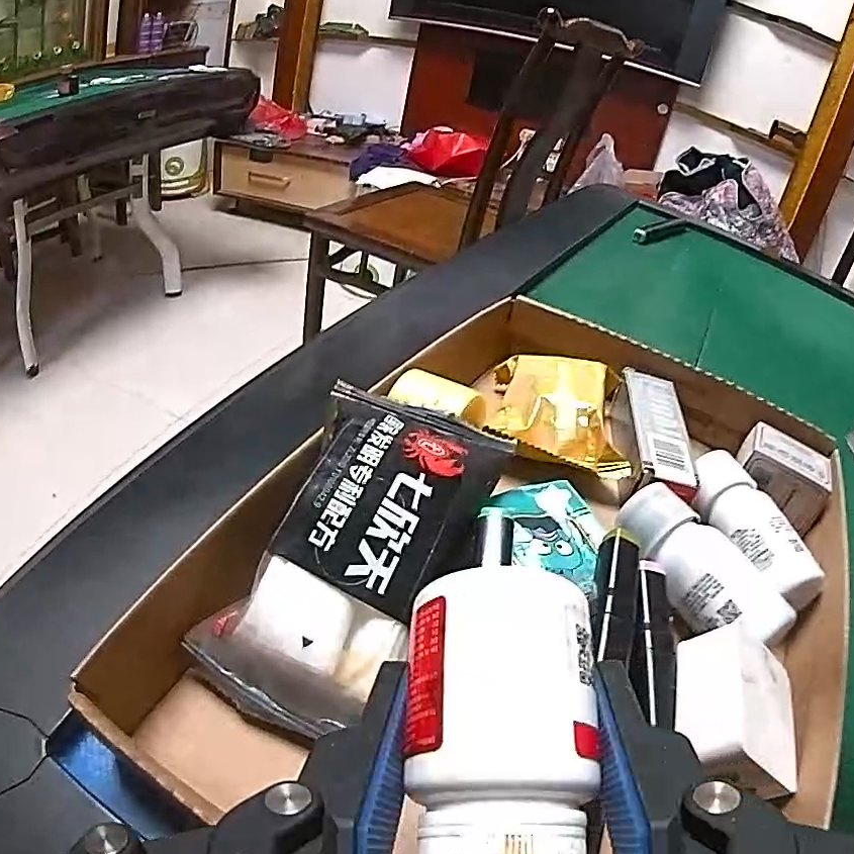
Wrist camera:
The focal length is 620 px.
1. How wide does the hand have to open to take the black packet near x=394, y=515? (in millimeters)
54 millimeters
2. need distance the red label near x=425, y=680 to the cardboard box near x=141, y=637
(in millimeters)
111 millimeters
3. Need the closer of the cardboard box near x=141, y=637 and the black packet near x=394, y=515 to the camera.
the cardboard box
